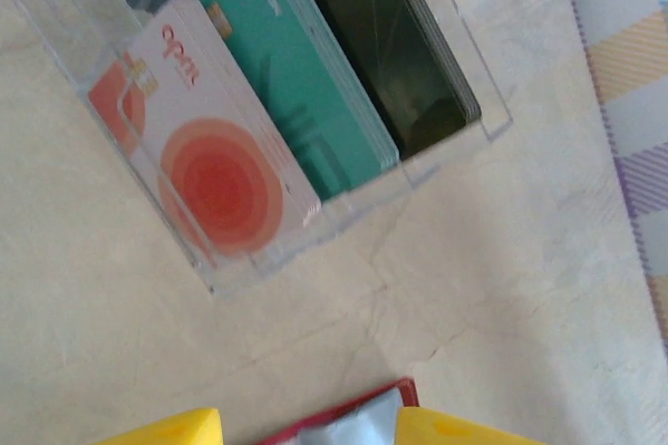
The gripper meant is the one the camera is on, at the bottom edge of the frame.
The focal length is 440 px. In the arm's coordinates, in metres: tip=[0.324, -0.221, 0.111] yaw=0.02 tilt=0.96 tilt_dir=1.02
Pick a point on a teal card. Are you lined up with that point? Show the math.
Teal card: pixel (311, 108)
Where the gripper would land, going straight down: (153, 420)
Offset right in the image ≈ 0.020 m
Offset up in the image ≈ 0.104 m
Image right, in the arm's axes = (cos(yaw), sin(yaw)) = (cos(0.02), sin(0.02)) = (1.000, 0.020)
Image up, in the arm's axes = (-sin(yaw), cos(yaw)) = (-0.020, 1.000)
Move = offset right × image right + offset up × image up = 0.020 × (1.000, 0.020) + 0.104 × (-0.020, 1.000) = (0.018, 0.104) m
Target = tip + move = (0.324, -0.221) + (0.018, 0.104) = (0.342, -0.117) m
Length of the move = √(0.018² + 0.104²) = 0.106 m
Lined up (within 0.02 m)? 0.106 ≥ 0.02, so no
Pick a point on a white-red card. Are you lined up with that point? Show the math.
White-red card: pixel (211, 164)
Where the gripper would land, going straight down: (153, 420)
Offset right in the image ≈ -0.001 m
Offset up in the image ≈ 0.089 m
Image right, in the arm's axes = (cos(yaw), sin(yaw)) = (cos(0.02), sin(0.02)) = (1.000, 0.020)
Image up, in the arm's axes = (-sin(yaw), cos(yaw)) = (-0.020, 1.000)
Move = offset right × image right + offset up × image up = -0.001 × (1.000, 0.020) + 0.089 × (-0.020, 1.000) = (-0.003, 0.089) m
Target = tip + move = (0.324, -0.221) + (-0.003, 0.089) = (0.321, -0.132) m
Length of the move = √((-0.003)² + 0.089²) = 0.089 m
Lined up (within 0.02 m)? 0.089 ≥ 0.02, so no
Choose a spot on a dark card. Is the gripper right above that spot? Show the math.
Dark card: pixel (412, 75)
Where the gripper would land, going straight down: (153, 420)
Offset right in the image ≈ 0.044 m
Offset up in the image ≈ 0.113 m
Image right, in the arm's axes = (cos(yaw), sin(yaw)) = (cos(0.02), sin(0.02)) = (1.000, 0.020)
Image up, in the arm's axes = (-sin(yaw), cos(yaw)) = (-0.020, 1.000)
Move = offset right × image right + offset up × image up = 0.044 × (1.000, 0.020) + 0.113 × (-0.020, 1.000) = (0.042, 0.114) m
Target = tip + move = (0.324, -0.221) + (0.042, 0.114) = (0.366, -0.107) m
Length of the move = √(0.042² + 0.114²) = 0.121 m
Lined up (within 0.02 m)? 0.121 ≥ 0.02, so no
